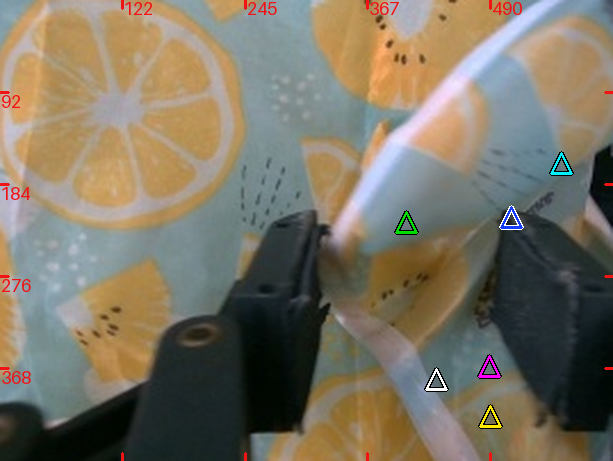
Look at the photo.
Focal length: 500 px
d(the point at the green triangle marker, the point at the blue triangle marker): 21 millimeters
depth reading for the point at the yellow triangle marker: 97 millimeters
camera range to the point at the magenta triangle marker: 100 millimeters
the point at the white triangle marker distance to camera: 98 millimeters
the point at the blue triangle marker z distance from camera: 92 millimeters
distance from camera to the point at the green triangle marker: 93 millimeters
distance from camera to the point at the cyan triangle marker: 93 millimeters
